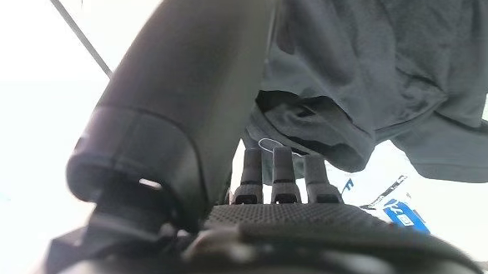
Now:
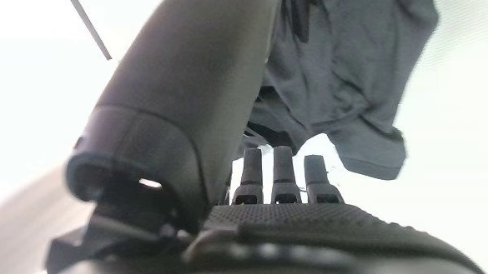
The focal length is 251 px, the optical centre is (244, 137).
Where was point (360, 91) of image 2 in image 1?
[434, 83]
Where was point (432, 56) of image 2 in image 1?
out of view
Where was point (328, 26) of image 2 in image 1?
[386, 17]
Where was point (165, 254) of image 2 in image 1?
on the gripper
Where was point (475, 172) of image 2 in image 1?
out of view
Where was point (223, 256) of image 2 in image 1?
on the gripper
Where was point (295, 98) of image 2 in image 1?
[355, 104]
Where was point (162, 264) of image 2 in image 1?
on the gripper
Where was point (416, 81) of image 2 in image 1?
out of view
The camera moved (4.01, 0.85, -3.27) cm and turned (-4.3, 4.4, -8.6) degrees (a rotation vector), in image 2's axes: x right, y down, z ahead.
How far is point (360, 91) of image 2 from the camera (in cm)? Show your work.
Same point in image 1: (434, 83)
Lens distortion: small
Corrected for the turn = (434, 83) rotated by (4.3, -4.4, 8.6) degrees = (415, 93)
Parallax in x = 415 - 360 = 55 px
Pixels from centre = 415 - 244 = 171 px
Depth = (focal length * move right - pixels from centre * move ahead) / parallax = (251 * 4.01 - 171 * (-3.27)) / 55 = (1006.51 - (-559.17)) / 55 = 1565.68 / 55 = 28.5 cm
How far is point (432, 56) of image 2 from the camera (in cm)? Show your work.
Same point in image 1: out of view, so can't triangulate
Depth by eye: about 25.9 cm
